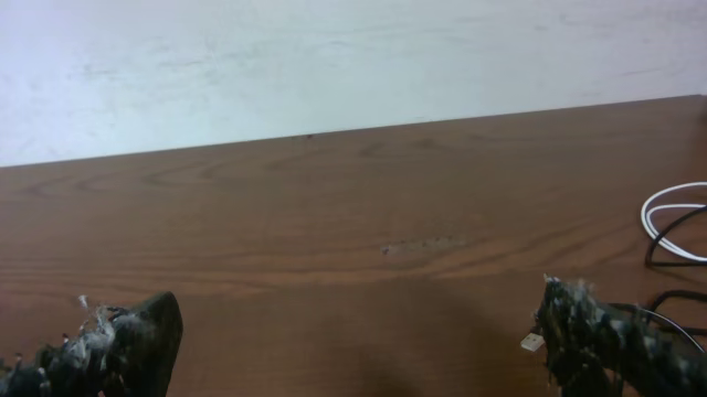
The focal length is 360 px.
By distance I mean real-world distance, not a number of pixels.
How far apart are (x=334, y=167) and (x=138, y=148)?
37.2cm

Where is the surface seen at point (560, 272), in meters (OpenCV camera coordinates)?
(0.180, 0.065, 0.304)

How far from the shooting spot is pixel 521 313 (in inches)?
10.84

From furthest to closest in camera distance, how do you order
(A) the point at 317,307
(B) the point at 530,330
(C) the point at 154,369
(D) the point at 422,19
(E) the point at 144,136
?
(E) the point at 144,136 > (D) the point at 422,19 > (A) the point at 317,307 > (B) the point at 530,330 > (C) the point at 154,369

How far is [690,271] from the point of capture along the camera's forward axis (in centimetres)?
29.0

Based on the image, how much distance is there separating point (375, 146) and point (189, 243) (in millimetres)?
292

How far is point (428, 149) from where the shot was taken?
0.520 metres

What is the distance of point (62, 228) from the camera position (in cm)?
44.7

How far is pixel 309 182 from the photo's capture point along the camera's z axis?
477 mm

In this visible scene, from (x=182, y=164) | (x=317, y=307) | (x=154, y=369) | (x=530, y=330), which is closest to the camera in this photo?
(x=154, y=369)

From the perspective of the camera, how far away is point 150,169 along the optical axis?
0.564m

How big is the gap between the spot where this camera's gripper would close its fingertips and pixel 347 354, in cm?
18.7

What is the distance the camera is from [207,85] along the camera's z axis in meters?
0.567

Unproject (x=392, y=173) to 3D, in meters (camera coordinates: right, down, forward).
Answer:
(0.056, -0.031, 0.473)

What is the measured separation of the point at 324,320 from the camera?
291 millimetres

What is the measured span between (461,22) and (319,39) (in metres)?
0.207

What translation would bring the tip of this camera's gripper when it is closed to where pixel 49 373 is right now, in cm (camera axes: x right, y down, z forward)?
(-5.1, -0.5, -3.4)

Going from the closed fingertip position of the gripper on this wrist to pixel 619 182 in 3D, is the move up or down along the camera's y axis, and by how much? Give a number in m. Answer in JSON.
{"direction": "up", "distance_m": 0.051}

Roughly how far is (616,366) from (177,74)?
0.628 meters

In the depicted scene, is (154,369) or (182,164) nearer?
(154,369)

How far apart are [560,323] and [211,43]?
1.902 ft

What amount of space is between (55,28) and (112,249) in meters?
0.375

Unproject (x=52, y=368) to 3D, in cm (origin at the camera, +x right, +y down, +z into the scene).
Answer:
(-5.2, 3.0, 6.2)

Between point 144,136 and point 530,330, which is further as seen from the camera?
point 144,136

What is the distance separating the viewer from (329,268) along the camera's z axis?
340mm

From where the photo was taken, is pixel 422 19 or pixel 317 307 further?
pixel 422 19

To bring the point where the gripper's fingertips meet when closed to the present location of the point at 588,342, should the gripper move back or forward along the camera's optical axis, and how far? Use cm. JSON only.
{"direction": "back", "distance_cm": 2.0}
